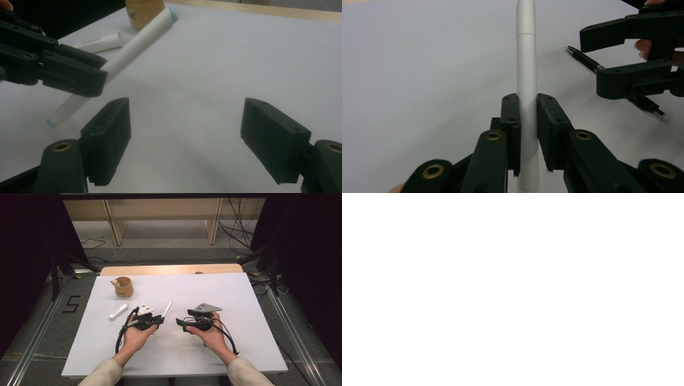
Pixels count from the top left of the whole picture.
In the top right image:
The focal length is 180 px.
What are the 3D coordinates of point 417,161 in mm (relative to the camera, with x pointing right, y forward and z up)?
(-80, 146, -54)

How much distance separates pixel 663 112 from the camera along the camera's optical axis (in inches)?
8.20

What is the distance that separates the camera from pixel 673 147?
190 mm

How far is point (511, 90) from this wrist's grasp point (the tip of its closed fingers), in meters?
0.095

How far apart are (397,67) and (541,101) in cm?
19.1

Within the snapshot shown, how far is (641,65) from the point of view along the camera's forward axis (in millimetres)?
114

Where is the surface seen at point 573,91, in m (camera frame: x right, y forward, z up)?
(0.076, 0.221, 0.007)

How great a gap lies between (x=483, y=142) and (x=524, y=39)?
0.189 feet

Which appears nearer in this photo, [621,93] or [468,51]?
[621,93]

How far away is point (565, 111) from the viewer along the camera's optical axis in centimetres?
20.0

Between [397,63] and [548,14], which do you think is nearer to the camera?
[397,63]

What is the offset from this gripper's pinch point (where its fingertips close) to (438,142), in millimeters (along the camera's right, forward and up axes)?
(-76, 45, -34)

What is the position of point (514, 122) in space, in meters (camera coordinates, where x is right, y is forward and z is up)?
(0.001, 0.069, -0.010)

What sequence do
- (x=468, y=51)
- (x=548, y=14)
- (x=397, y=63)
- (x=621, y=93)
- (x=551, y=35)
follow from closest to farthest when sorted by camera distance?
(x=621, y=93) → (x=397, y=63) → (x=468, y=51) → (x=551, y=35) → (x=548, y=14)

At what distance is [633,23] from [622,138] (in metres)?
0.117

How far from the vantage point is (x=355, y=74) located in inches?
7.42

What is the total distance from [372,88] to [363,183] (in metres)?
0.095

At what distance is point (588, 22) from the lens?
0.335 meters

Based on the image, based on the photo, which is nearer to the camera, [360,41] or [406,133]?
[406,133]

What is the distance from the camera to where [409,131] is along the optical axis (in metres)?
0.160

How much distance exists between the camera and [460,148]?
0.158 meters

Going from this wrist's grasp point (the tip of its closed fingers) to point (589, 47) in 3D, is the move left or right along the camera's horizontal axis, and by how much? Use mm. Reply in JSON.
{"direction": "right", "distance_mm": 69}

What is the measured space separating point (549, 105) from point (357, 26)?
0.289 m

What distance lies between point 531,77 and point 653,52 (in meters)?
0.141

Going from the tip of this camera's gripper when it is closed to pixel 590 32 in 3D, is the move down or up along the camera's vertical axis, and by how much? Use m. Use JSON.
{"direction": "up", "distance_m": 0.070}

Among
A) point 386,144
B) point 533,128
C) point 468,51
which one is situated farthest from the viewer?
point 468,51

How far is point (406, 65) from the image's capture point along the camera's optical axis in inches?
8.10
